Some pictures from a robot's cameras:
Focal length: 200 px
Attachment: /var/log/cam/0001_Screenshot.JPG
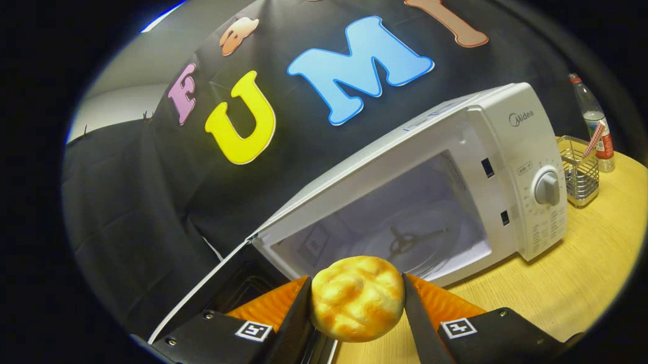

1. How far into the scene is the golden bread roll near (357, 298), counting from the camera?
100 mm.
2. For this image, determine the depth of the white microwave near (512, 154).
116 mm.
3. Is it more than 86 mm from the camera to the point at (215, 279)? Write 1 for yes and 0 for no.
1
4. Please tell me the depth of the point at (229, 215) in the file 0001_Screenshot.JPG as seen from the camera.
749 mm.
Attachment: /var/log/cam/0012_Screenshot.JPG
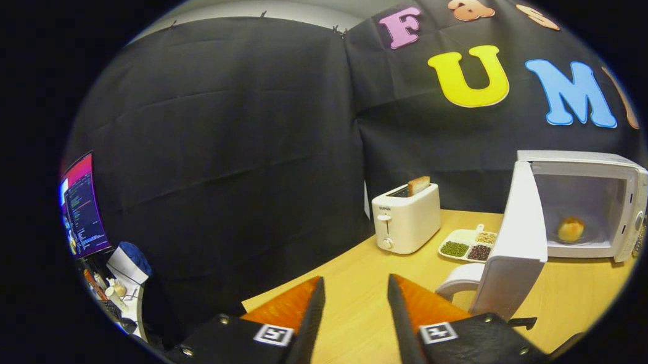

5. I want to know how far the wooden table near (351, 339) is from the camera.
220 mm.
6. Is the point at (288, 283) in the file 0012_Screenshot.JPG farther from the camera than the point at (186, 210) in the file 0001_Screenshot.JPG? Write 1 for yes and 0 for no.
0
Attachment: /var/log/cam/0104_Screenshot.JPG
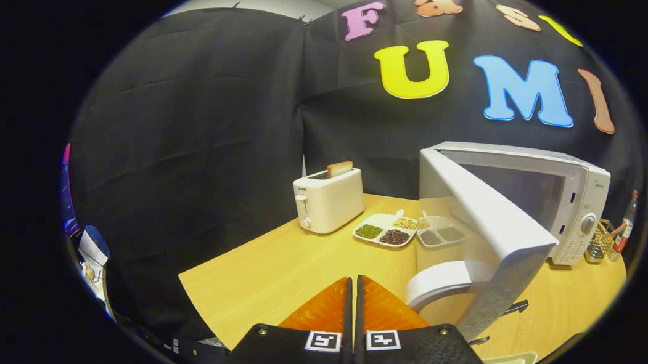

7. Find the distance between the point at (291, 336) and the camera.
60 mm.
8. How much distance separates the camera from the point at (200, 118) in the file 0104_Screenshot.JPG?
661 mm.
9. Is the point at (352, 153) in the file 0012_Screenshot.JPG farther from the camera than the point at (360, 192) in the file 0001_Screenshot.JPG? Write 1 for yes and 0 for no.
1
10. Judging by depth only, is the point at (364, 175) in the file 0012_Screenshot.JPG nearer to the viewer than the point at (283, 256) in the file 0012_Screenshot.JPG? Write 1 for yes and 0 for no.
0
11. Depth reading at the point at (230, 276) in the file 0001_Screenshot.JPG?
195 mm.
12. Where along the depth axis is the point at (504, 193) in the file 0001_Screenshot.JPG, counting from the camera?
147 mm.
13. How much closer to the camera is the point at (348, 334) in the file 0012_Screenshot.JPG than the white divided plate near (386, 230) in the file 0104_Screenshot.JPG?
264 mm.
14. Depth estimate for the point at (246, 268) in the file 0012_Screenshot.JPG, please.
685 mm.
